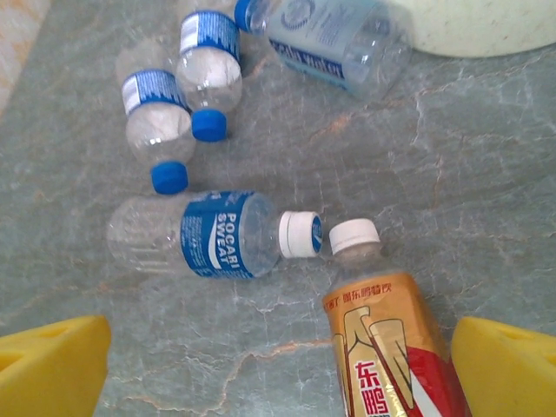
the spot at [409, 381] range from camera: 15.4 cm
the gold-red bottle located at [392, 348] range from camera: 16.1 cm
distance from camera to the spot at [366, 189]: 25.3 cm
